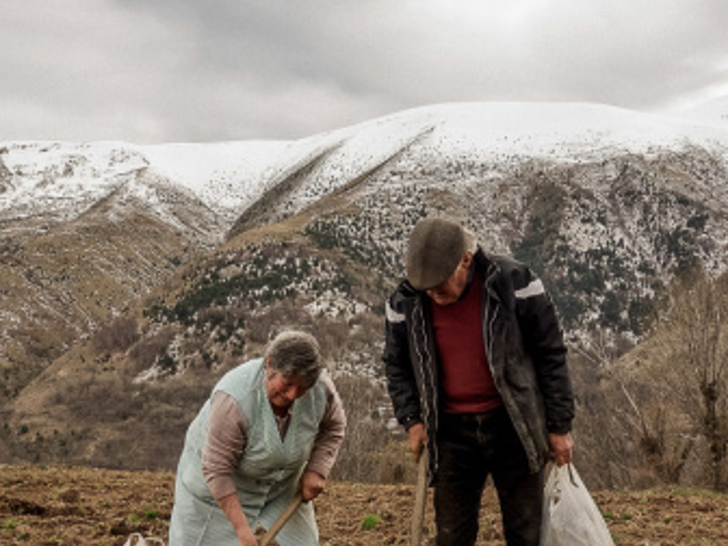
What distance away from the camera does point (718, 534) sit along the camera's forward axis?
26.3 ft

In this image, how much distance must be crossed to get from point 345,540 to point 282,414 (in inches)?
159

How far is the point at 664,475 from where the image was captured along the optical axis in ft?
68.0

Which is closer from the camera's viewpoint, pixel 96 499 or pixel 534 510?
pixel 534 510

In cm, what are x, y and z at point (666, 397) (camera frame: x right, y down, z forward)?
(827, 348, 2222)

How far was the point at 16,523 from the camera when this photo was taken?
839 centimetres

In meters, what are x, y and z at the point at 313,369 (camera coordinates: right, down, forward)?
(-0.26, 0.50, 4.02)

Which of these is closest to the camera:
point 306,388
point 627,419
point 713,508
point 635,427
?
point 306,388

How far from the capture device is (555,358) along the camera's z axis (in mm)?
4459

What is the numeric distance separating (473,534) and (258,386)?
1613mm

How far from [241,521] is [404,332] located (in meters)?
1.41

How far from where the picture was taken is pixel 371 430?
153 feet

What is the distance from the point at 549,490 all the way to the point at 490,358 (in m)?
1.06

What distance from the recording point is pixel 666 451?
68.8 feet

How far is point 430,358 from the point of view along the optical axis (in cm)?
447

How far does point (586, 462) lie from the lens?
115ft

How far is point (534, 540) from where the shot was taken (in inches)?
178

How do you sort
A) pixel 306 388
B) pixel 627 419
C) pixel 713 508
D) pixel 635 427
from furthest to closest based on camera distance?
pixel 627 419
pixel 635 427
pixel 713 508
pixel 306 388

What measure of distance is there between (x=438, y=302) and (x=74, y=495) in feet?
27.3

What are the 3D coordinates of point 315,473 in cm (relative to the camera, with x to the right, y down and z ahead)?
(-29, 117, 453)

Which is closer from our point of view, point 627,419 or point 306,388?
point 306,388

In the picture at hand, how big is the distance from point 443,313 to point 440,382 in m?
0.41

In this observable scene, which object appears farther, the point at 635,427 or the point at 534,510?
the point at 635,427
